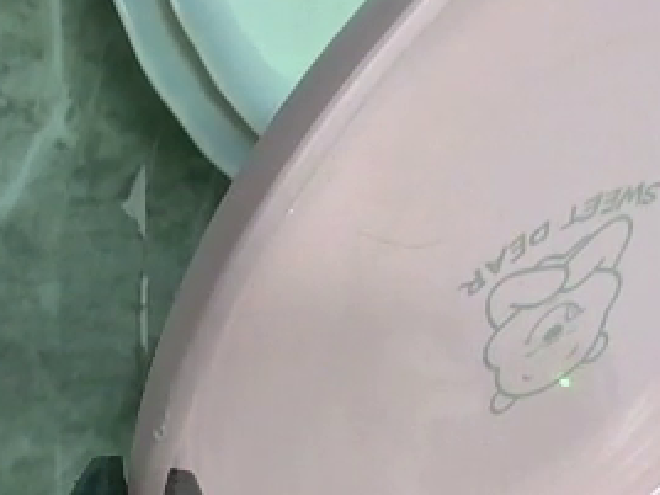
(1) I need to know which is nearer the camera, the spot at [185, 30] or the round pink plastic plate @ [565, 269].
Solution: round pink plastic plate @ [565, 269]
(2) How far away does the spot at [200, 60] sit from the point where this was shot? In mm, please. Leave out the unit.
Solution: 309
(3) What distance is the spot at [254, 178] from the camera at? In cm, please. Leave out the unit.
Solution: 11.0
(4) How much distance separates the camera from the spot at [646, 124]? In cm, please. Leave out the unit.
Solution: 17.3
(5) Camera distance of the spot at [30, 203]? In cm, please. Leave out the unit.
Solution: 30.8
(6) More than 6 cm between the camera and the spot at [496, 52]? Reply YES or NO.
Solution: YES.
